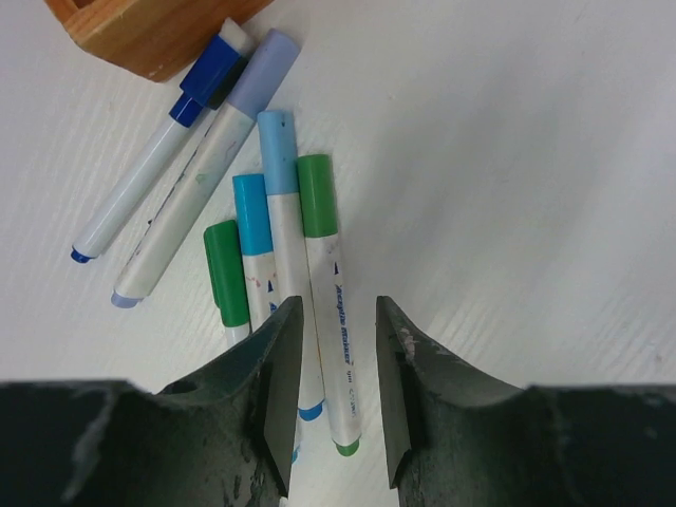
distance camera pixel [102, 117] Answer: about 15.9 centimeters
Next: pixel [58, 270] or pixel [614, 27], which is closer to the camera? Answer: pixel [614, 27]
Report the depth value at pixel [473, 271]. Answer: about 16.3 centimeters
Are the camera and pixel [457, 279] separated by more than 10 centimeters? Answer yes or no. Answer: yes
